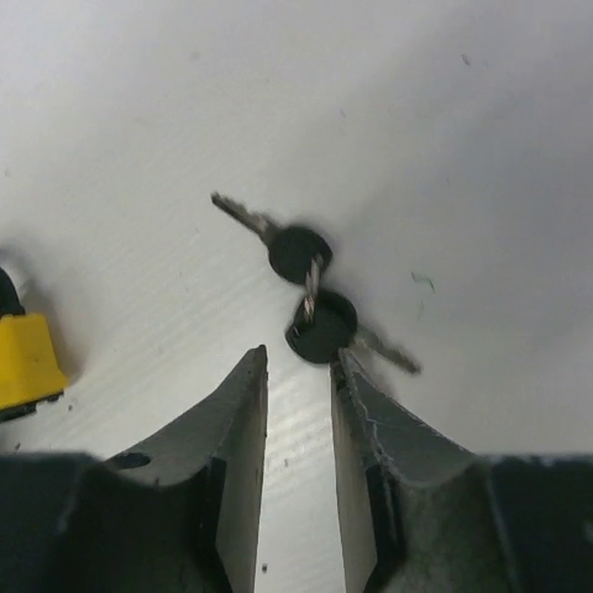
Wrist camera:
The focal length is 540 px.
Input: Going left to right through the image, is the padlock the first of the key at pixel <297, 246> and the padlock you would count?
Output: yes
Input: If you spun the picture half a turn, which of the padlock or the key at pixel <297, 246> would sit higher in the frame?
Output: the padlock
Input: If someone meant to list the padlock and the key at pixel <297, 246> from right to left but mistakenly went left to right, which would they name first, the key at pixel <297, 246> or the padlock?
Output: the padlock
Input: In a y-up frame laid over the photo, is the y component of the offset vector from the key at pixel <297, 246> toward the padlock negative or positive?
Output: negative
